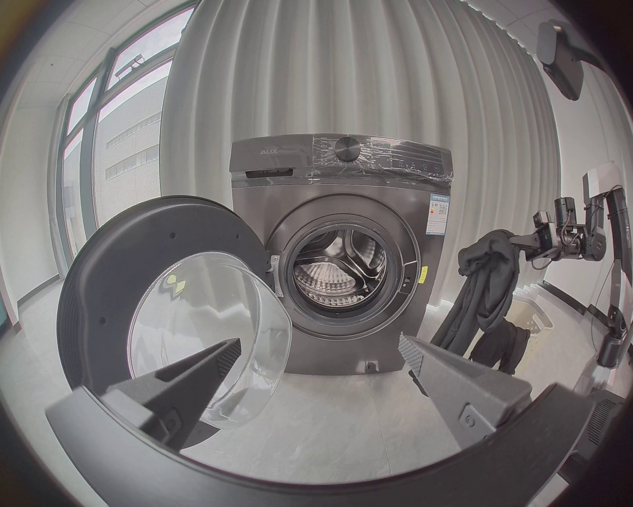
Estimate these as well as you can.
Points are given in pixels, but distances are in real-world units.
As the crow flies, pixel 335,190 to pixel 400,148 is 7.8 in.
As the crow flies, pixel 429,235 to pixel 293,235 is 14.6 in.
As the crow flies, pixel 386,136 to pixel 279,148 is 25.6 in.
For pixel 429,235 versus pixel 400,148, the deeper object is pixel 429,235.
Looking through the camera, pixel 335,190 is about 15.5 in away.
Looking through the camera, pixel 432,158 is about 13.8 in away.
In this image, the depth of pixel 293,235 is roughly 17.5 in.
